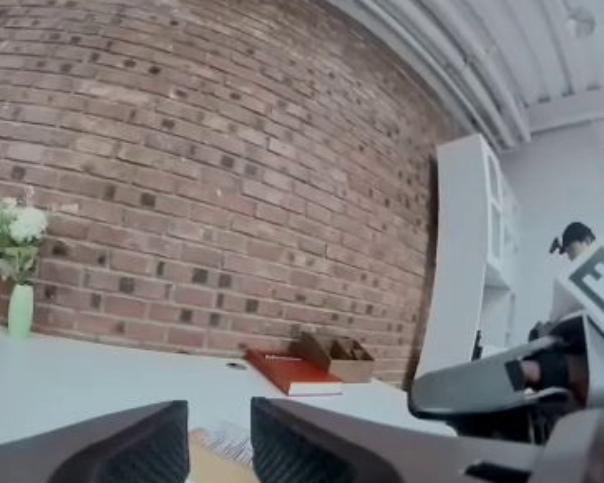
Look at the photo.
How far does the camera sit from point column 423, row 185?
About 142.4 centimeters

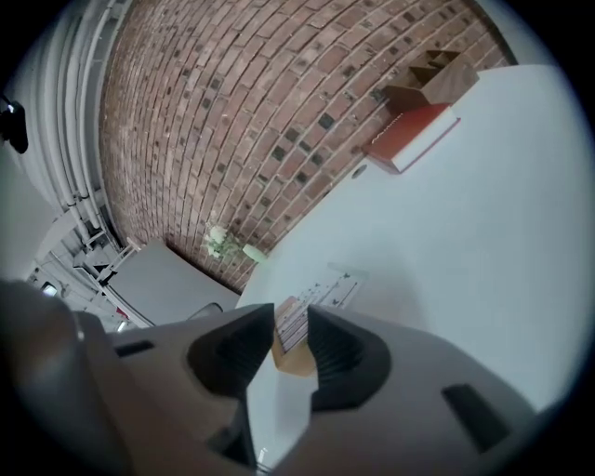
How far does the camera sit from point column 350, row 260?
About 20.5 centimeters

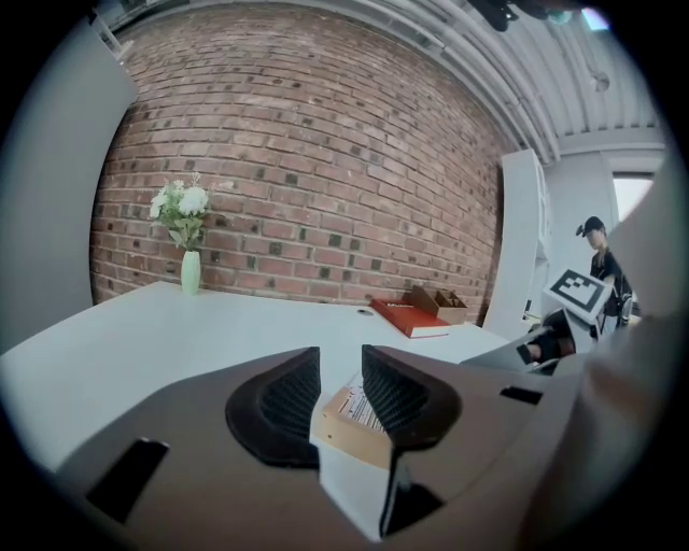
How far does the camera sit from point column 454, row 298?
About 62.3 centimeters

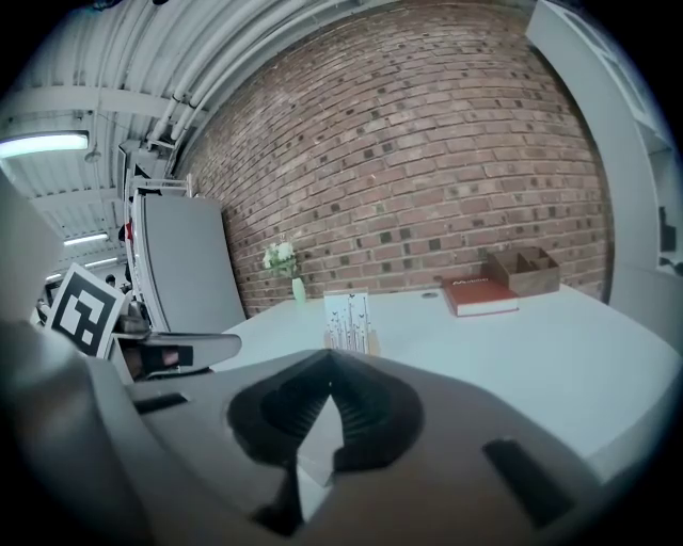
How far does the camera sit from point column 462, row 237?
About 48.6 centimeters

